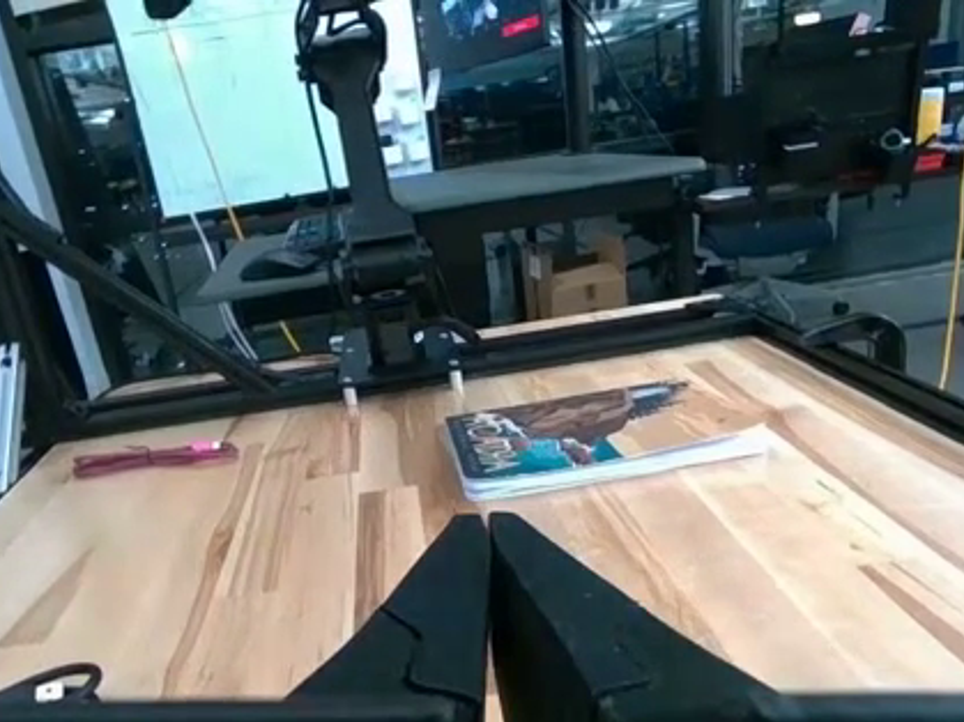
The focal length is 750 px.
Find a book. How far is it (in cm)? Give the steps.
Location: (661, 426)
Opposite edges: (455, 461), (748, 411)
Size in the image = √((748 - 455)² + (461 - 411)²) = 297 px
Actual size ≈ 22.7 cm
Depth = focal length × actual size / size in the image = 750 × 22.7 / 297 = 57.3 cm
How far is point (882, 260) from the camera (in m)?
3.450
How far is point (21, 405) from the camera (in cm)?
70.3
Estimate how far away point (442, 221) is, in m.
1.076
